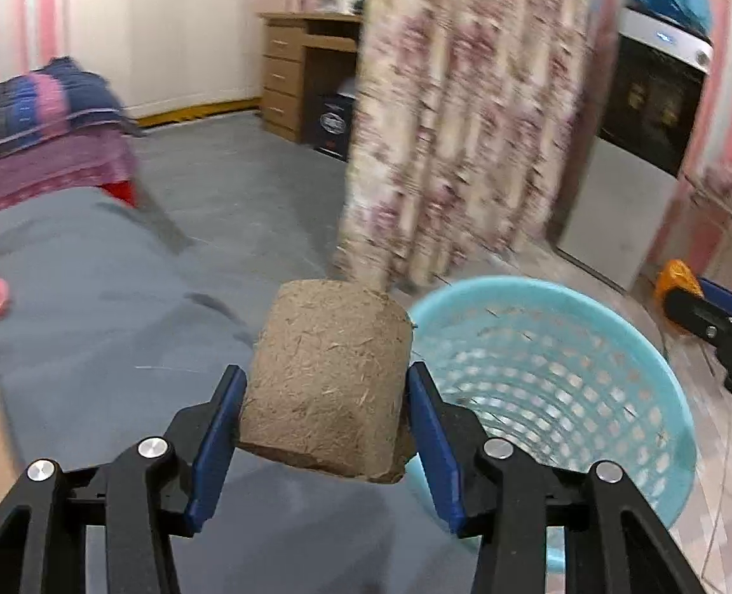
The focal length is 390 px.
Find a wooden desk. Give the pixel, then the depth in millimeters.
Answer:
(305, 65), 1736 millimeters

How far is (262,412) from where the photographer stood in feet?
0.314

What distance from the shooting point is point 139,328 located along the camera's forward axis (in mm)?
230

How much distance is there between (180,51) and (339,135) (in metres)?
1.301

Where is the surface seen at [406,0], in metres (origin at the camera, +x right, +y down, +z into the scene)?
(0.089, -0.530, 0.559)

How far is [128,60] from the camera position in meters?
1.739

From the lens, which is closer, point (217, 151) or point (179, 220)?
point (179, 220)

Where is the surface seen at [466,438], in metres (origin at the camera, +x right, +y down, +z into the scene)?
(0.023, 0.032, 0.084)

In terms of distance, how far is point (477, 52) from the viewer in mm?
708

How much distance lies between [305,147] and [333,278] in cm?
115.5

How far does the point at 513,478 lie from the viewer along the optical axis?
68 millimetres

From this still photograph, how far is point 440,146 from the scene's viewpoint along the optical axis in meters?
0.824

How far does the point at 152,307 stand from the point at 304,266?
3.013 ft

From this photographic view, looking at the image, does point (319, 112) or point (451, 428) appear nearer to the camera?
point (451, 428)

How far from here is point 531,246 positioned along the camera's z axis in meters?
1.460

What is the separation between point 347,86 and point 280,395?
211.1 cm

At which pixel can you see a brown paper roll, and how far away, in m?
[331,376], 0.100 m

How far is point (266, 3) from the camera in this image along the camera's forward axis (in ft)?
6.964

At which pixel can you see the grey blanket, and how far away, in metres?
(102,287), 0.254 metres

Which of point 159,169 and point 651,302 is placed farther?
point 159,169
